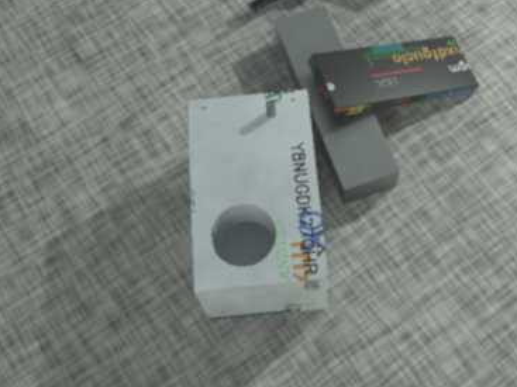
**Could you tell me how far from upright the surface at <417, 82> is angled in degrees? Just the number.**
71

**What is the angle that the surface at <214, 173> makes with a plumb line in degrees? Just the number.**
90

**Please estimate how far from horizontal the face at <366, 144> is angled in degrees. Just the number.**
0

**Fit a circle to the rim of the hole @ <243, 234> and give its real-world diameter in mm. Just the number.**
33

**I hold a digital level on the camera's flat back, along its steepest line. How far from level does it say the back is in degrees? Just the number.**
22

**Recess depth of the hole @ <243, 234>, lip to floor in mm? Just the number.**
28

